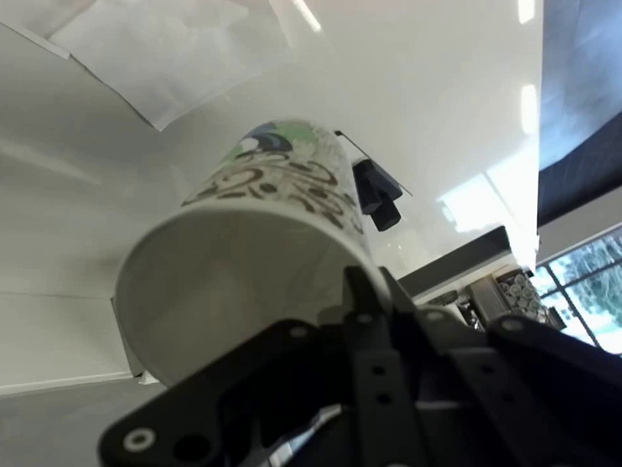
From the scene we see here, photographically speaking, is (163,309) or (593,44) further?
(593,44)

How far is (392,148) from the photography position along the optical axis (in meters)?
0.56

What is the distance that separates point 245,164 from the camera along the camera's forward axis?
0.16m

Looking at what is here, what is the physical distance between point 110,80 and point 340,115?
8.70 inches

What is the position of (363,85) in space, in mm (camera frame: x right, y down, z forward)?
(47, -132, 431)

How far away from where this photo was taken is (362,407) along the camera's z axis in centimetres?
8.6

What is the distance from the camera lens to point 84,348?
53.6 centimetres

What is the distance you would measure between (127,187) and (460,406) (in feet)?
1.26

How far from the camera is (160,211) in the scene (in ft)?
1.57

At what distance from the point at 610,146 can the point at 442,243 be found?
129.64 inches

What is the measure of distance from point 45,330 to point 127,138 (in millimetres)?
274

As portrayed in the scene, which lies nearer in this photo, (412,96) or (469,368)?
(469,368)

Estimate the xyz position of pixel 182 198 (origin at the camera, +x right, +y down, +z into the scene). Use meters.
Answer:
(-0.130, -0.036, 0.474)

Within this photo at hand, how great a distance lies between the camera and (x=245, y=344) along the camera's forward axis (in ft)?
0.37

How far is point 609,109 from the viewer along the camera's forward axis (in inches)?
119.61

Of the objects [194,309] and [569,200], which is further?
[569,200]

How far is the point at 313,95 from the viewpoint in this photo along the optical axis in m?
0.41

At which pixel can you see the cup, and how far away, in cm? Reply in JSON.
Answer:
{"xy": [230, 279], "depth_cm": 21.0}
